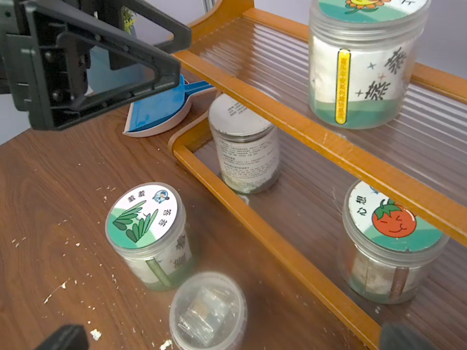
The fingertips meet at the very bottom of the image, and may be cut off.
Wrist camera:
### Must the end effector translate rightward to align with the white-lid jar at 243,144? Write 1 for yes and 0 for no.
1

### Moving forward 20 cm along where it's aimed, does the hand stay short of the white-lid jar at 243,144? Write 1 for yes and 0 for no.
1

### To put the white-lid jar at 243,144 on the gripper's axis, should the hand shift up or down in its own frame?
down

